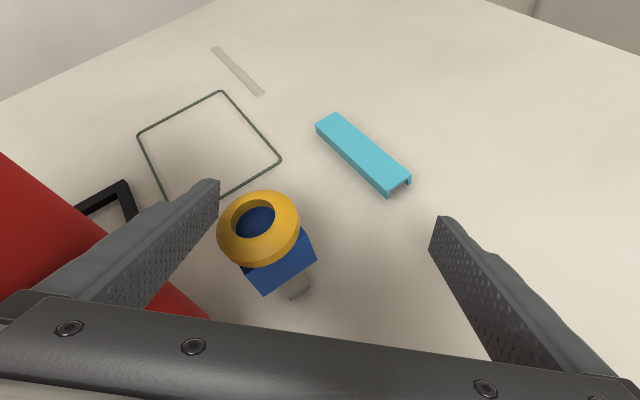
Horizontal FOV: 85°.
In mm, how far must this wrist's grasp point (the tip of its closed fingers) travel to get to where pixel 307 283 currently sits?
96

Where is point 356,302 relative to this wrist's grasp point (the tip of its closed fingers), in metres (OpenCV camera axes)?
(0.025, 0.072, 0.068)

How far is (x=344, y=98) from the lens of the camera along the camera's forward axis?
0.425 m

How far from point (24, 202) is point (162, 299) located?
0.082 metres

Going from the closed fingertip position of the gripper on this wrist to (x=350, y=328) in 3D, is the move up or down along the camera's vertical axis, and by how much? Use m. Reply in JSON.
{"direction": "down", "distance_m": 0.089}

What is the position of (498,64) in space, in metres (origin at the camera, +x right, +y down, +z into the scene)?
(0.211, -0.161, 0.411)

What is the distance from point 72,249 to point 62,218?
0.015m

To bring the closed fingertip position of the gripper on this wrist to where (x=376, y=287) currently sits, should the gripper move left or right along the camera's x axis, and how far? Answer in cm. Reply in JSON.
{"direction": "right", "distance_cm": 4.2}

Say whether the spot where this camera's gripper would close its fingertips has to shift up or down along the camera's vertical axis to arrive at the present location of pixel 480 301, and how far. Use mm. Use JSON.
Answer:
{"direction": "down", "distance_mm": 32}

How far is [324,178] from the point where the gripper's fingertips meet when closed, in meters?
0.152

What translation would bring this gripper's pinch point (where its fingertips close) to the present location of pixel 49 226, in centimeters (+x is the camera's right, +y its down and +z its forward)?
(-9.7, -0.1, -8.9)

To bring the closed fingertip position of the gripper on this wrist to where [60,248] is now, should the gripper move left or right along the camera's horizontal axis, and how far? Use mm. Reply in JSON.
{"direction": "left", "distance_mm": 92}

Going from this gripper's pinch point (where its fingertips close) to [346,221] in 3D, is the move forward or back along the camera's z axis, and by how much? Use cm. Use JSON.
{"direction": "forward", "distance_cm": 11.4}

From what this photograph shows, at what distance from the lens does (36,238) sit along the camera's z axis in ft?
0.355

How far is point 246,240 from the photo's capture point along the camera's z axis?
0.200 meters

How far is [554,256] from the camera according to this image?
0.270 meters

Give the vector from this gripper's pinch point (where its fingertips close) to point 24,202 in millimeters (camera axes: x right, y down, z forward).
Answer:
(-101, -9, -94)

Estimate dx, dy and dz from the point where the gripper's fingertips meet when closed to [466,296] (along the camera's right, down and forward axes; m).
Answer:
(0.061, 0.033, -0.053)

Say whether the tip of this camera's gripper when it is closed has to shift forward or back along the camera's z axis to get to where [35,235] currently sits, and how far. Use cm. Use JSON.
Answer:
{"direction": "back", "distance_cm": 10.0}

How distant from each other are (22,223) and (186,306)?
11.8 centimetres
